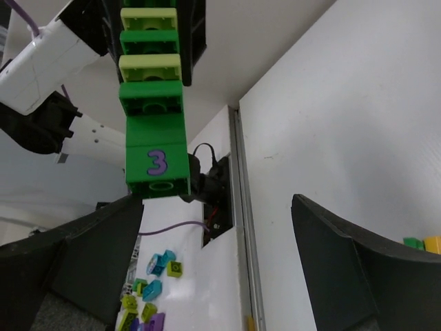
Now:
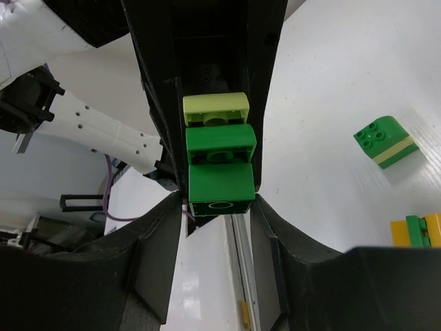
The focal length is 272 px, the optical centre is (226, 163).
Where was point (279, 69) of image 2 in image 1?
[295, 83]
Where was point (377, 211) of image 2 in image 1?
[384, 231]
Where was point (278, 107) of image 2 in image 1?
[292, 121]
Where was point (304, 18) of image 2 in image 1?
[321, 32]
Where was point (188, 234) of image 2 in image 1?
[203, 245]
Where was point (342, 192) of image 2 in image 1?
[350, 209]
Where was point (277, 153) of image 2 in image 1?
[289, 167]
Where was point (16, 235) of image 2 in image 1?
hidden
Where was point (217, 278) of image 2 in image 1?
[226, 291]
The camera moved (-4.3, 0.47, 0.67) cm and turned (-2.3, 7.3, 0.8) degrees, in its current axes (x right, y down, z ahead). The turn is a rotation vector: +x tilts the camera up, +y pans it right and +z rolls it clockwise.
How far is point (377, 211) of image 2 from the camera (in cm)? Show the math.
In image 1: (384, 231)
Lens distortion: small
Without the rotation = (384, 231) rotated by (2.3, -7.3, -0.8) degrees = (340, 214)
Parallax in x = 340 - 377 = -37 px
Pixels from centre = 340 - 226 = 114 px
Depth = (focal length · move right - pixels from centre · move ahead) / parallax = (272 · (-4.3) - 114 · 0.67) / (-37) = (-1169.6 - 76.38) / (-37) = -1245.98 / (-37) = 33.7 cm
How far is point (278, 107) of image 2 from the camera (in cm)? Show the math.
In image 1: (292, 121)
Lens distortion: small
Without the rotation = (292, 121) rotated by (2.3, -7.3, -0.8) degrees = (256, 110)
Parallax in x = 256 - 278 = -22 px
Pixels from centre = 256 - 226 = 30 px
Depth = (focal length · move right - pixels from centre · move ahead) / parallax = (272 · (-4.3) - 30 · 0.67) / (-22) = (-1169.6 - 20.1) / (-22) = -1189.7 / (-22) = 54.1 cm
